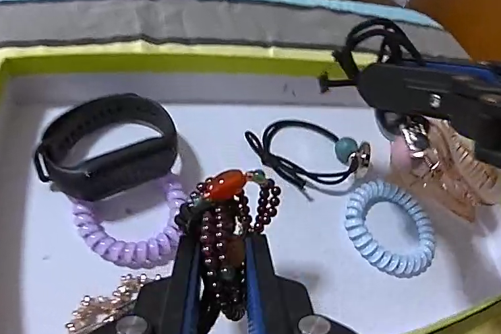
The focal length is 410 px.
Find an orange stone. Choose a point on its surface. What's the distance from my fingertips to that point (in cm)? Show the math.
Where the fingertips would meet: at (219, 248), depth ≈ 13.1 cm
Orange stone: at (231, 181), depth ≈ 11.9 cm
Ahead = object depth - fingertip depth = 11.9 - 13.1 = -1.2 cm
Right of the fingertips ≈ 0.4 cm
Down from the fingertips ≈ -2.3 cm
Total distance = sqrt(ahead^2 + right^2 + down^2) = sqrt((-1.2)^2 + 0.4^2 + (-2.3)^2) = 2.6 cm
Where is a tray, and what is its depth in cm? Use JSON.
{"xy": [22, 270], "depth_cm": 14.8}
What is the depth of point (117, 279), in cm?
15.5
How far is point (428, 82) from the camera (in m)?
0.131
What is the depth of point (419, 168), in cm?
20.6
